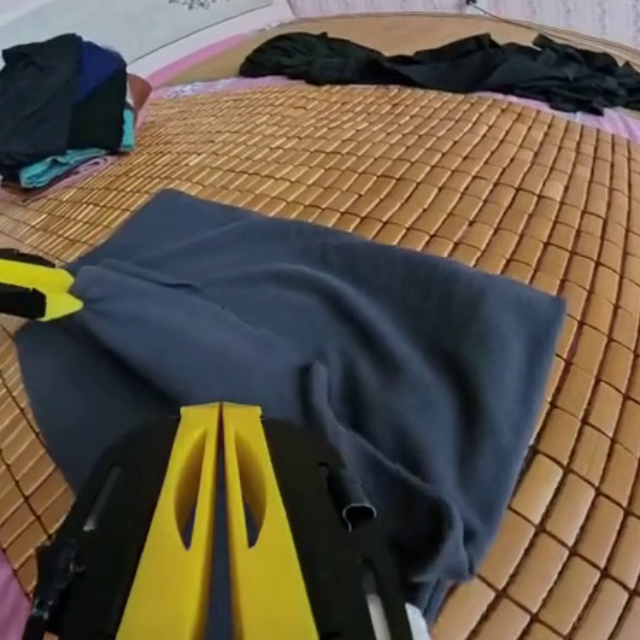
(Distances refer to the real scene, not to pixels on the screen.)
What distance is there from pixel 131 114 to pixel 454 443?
2.514 feet

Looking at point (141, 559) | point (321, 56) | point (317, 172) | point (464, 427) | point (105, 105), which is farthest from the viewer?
point (321, 56)

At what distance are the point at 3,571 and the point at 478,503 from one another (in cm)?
30.0

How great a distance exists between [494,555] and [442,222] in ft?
0.900

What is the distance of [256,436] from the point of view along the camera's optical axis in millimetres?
98

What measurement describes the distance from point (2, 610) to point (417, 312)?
34.6cm

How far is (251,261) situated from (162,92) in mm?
979

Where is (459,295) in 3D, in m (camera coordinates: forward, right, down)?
(0.260, 0.090, -0.017)

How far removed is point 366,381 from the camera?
0.796ft

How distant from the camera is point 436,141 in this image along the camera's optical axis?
469 mm

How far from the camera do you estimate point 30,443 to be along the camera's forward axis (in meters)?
0.250

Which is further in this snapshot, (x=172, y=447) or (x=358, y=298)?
(x=358, y=298)

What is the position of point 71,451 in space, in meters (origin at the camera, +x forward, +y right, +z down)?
(0.237, -0.176, 0.091)

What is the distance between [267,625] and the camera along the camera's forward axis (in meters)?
0.052

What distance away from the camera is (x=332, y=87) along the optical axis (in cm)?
69.4

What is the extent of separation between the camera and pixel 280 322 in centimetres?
29.4

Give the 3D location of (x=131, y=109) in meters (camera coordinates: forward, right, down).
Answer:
(0.665, -0.326, -0.418)

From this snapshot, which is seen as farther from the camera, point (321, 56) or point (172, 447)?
point (321, 56)

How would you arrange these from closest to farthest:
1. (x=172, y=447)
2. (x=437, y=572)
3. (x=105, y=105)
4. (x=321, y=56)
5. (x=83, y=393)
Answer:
(x=172, y=447)
(x=437, y=572)
(x=83, y=393)
(x=105, y=105)
(x=321, y=56)

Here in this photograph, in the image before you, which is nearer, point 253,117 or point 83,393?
point 83,393

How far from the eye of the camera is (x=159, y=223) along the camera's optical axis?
398 mm

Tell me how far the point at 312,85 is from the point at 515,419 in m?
0.713

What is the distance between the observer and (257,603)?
56 millimetres
